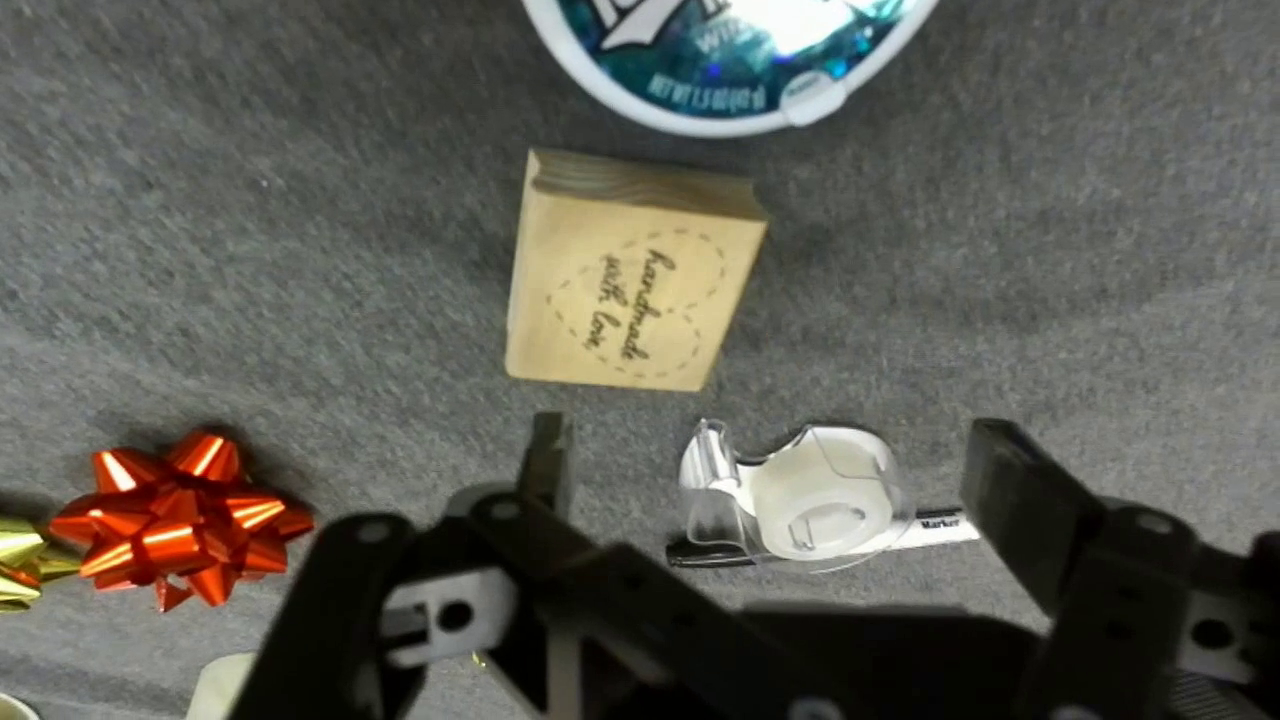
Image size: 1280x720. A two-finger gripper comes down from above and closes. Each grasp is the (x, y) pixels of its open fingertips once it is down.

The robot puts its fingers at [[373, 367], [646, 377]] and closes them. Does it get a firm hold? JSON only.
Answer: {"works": false, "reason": "misses"}

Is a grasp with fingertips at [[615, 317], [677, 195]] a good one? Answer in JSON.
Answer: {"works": false, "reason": "too_narrow"}

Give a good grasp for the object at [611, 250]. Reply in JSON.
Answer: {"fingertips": [[465, 238], [763, 275]]}

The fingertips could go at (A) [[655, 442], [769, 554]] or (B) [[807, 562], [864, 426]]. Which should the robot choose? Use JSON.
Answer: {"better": "B", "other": "slips"}

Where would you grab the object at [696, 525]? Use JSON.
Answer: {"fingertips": [[730, 548], [898, 437]]}

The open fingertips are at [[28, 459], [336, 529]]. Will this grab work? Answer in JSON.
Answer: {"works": true}

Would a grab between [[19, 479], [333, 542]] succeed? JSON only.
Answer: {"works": true}

